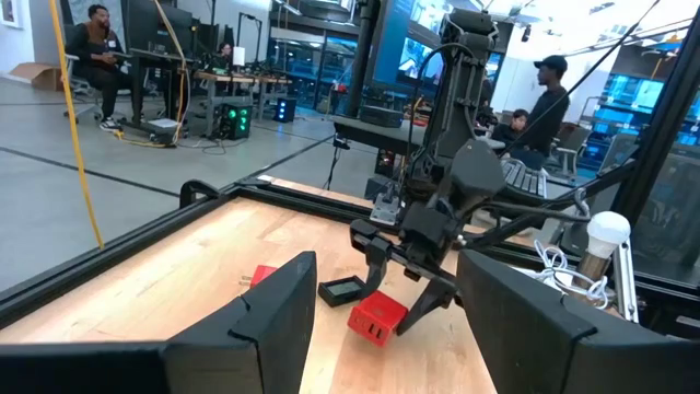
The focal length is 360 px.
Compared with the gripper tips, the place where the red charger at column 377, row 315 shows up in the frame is lower.
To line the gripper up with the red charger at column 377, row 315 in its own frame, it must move 18.6 cm down.
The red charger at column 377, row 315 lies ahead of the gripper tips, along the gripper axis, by 21.4 cm.
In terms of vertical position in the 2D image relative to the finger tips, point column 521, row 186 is further up.
